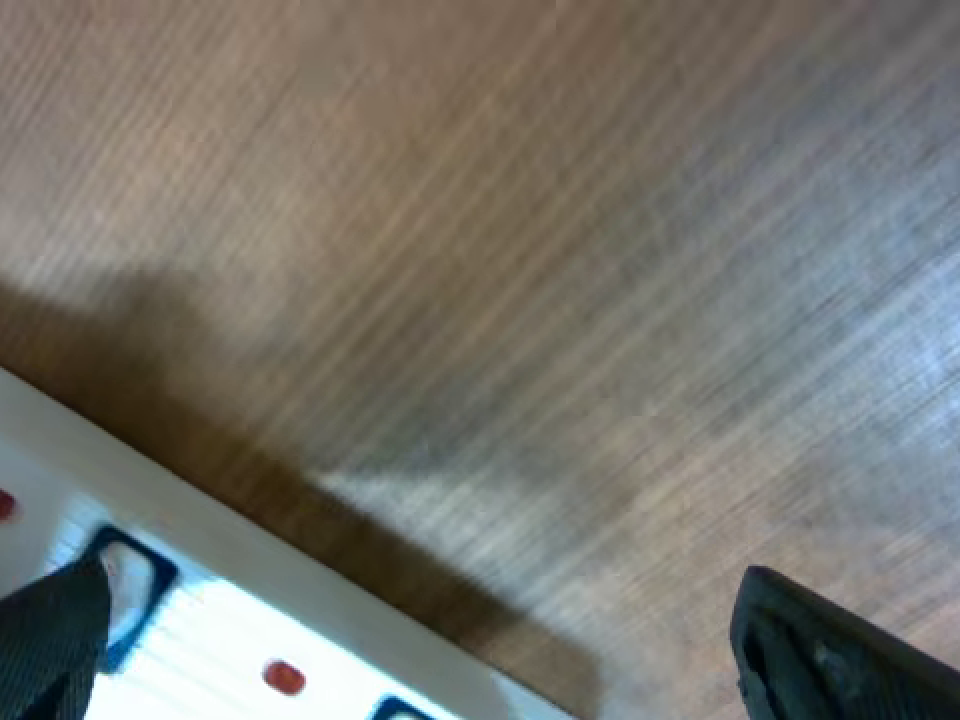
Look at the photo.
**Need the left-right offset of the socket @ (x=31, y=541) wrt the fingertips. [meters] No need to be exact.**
left 0.06

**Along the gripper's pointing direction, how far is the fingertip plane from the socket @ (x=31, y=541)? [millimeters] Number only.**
8

